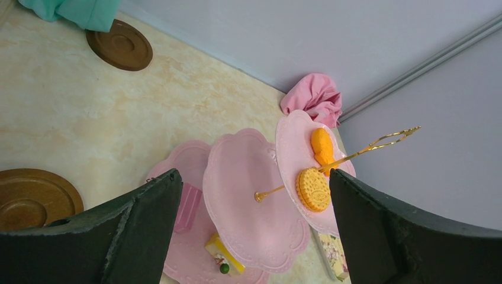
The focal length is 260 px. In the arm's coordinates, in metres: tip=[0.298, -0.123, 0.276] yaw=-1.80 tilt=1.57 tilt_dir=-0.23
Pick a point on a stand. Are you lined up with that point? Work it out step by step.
Stand: at (254, 195)
Spot straight below the gripper: (119, 266)
Error right in the picture ~ 0.125 m
Error up in the picture ~ 0.094 m
Picture right, in the arm's axes = (cos(yaw), sin(yaw)) = (cos(-1.80), sin(-1.80)) = (-0.227, -0.974)
Picture up, in the arm's axes = (-sin(yaw), cos(yaw)) = (0.974, -0.227)
Move = error right * picture right + error up * picture up = 0.125 * (-0.227, -0.974) + 0.094 * (0.974, -0.227) = (0.063, -0.143) m
Goal = tip + move = (0.298, -0.123) + (0.063, -0.143) = (0.361, -0.266) m
Distance to move = sqrt(0.063**2 + (-0.143)**2) = 0.156 m
Lined up (within 0.02 m)? 0.156 >= 0.02, so no
